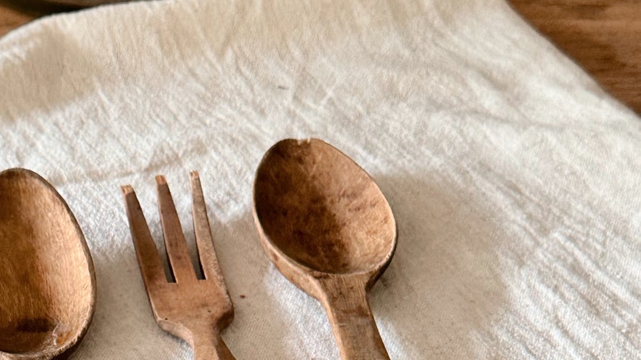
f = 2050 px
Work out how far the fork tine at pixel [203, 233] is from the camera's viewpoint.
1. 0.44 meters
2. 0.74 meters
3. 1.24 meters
2
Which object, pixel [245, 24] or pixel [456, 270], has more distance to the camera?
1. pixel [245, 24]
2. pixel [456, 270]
1
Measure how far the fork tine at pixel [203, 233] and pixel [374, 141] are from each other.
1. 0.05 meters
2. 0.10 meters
2
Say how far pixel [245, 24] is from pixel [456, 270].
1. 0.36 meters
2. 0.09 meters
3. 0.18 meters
3
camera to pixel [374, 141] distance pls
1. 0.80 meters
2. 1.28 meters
1
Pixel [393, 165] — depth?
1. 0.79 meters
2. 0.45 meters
1
